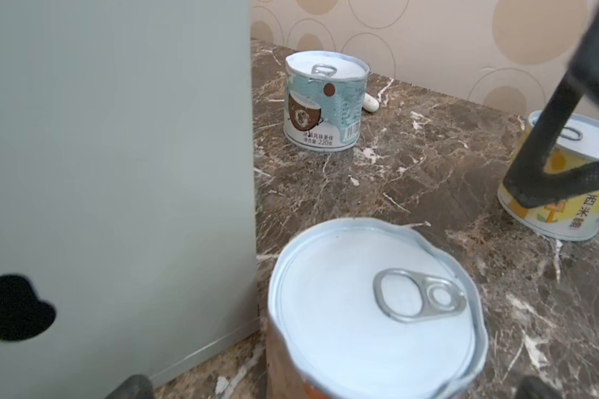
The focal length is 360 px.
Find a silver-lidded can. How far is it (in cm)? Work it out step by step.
Location: (329, 76)
Edge pixels: (286, 100), (362, 102)
Apparent size = sqrt((362 - 286)^2 + (102 - 100)^2) = 76 px
True size ≈ 6.6 cm
Depth = focal length * true size / apparent size = 360 * 6.6 / 76 = 31.3 cm
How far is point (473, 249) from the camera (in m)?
0.243
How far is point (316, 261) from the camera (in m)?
0.134
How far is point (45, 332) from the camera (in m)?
0.109
